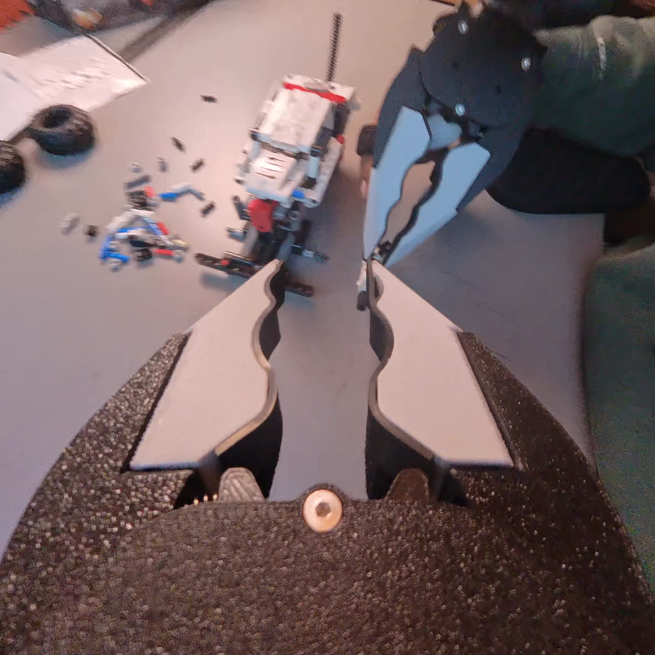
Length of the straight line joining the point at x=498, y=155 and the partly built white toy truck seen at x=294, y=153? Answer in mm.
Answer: 148 mm.
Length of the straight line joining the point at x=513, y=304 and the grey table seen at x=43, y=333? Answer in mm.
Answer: 380 mm.
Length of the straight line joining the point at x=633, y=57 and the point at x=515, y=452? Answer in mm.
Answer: 373 mm.
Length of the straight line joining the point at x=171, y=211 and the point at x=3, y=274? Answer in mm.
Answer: 138 mm.
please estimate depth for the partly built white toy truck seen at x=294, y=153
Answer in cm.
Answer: 25.4 cm.
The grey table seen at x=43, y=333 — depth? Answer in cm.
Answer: 25.5 cm.
